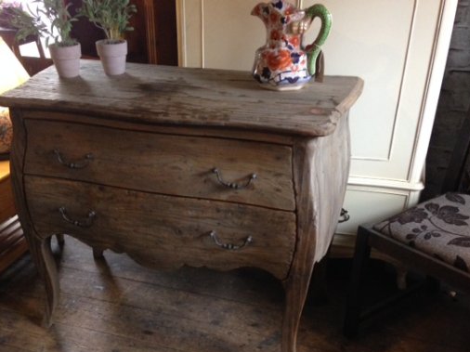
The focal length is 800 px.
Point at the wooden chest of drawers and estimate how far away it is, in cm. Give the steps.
Pixel: (184, 170)
Endpoints: (14, 148), (343, 192)
Apparent span = sqrt((343 - 14)^2 + (192 - 148)^2) = 332 px
True span ≈ 98.9 cm
Distance from the camera = focal length * true span / apparent span = 800 * 98.9 / 332 = 238.3 cm
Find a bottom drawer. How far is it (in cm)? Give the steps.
Pixel: (164, 226)
Endpoints: (27, 203), (293, 248)
Apparent span = sqrt((293 - 27)^2 + (248 - 203)^2) = 270 px
True span ≈ 82.3 cm
Distance from the camera = focal length * true span / apparent span = 800 * 82.3 / 270 = 243.9 cm
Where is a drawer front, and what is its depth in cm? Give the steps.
Pixel: (162, 162)
Endpoints: (28, 145), (292, 182)
Apparent span = sqrt((292 - 28)^2 + (182 - 145)^2) = 267 px
True span ≈ 78.4 cm
Distance from the camera = focal length * true span / apparent span = 800 * 78.4 / 267 = 234.9 cm
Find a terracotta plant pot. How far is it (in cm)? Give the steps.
Pixel: (112, 56)
Endpoints: (106, 39), (120, 73)
Apparent span = sqrt((120 - 106)^2 + (73 - 39)^2) = 37 px
True span ≈ 12.1 cm
Distance from the camera = focal length * true span / apparent span = 800 * 12.1 / 37 = 261.6 cm
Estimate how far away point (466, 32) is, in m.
2.816
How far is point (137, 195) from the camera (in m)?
2.424
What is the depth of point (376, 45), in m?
2.695
